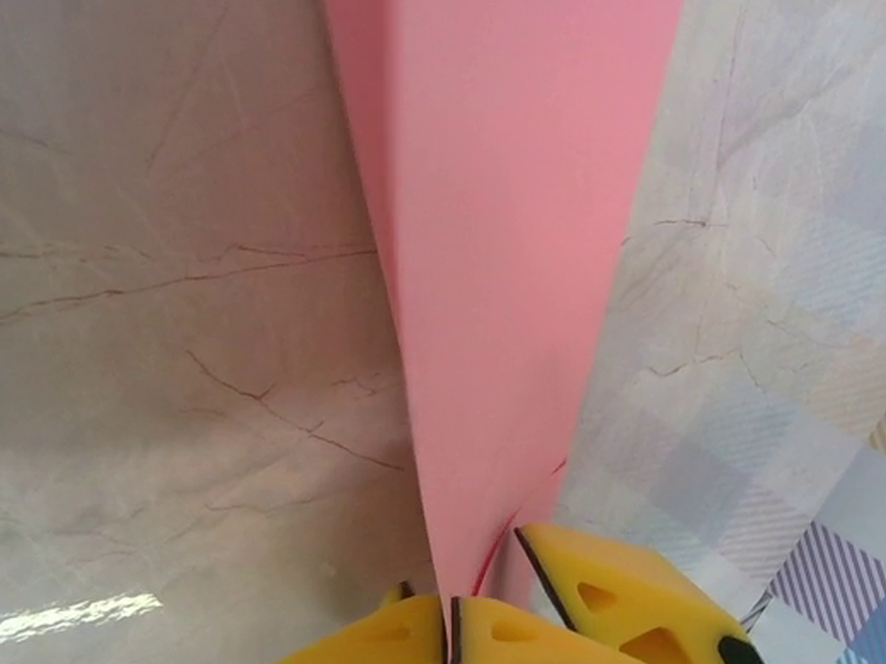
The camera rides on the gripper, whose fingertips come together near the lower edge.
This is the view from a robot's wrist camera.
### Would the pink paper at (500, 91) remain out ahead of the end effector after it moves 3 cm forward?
yes

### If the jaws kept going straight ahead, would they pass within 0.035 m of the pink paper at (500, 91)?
no

